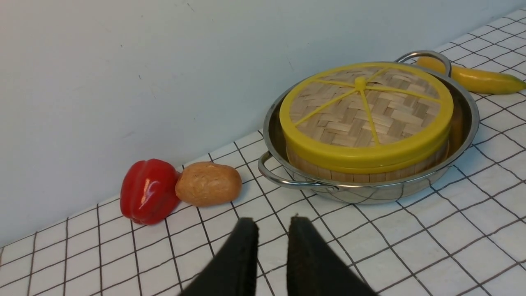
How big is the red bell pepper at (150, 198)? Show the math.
Actual span ≈ 8.9 cm
Endpoints: (150, 159), (150, 224)
Span in pixels = 224 - 159 = 65 px
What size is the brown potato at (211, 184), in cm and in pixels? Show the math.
Actual span ≈ 8.9 cm
Endpoints: (176, 184), (241, 184)
Span in pixels = 241 - 176 = 65 px
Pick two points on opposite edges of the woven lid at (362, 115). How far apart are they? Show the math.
Actual span ≈ 21.5 cm
Endpoints: (280, 121), (452, 109)
Span in pixels = √((452 - 280)² + (121 - 109)²) = 172 px
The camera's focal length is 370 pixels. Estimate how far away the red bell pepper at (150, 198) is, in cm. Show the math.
Distance = focal length · actual span / span in pixels = 370 · 8.9 / 65 = 50.7 cm
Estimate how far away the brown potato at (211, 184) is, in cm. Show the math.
Distance = focal length · actual span / span in pixels = 370 · 8.9 / 65 = 50.7 cm
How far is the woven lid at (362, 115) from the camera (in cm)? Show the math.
Distance = focal length · actual span / span in pixels = 370 · 21.5 / 172 = 46.2 cm
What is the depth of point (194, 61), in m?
0.54
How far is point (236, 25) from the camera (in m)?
0.54
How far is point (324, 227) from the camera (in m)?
0.46
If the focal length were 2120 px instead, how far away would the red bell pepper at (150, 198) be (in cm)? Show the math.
Distance = focal length · actual span / span in pixels = 2120 · 8.9 / 65 = 290.3 cm
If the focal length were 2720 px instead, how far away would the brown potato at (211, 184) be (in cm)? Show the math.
Distance = focal length · actual span / span in pixels = 2720 · 8.9 / 65 = 372.4 cm
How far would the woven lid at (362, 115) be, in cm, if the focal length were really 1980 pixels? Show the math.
Distance = focal length · actual span / span in pixels = 1980 · 21.5 / 172 = 247.5 cm
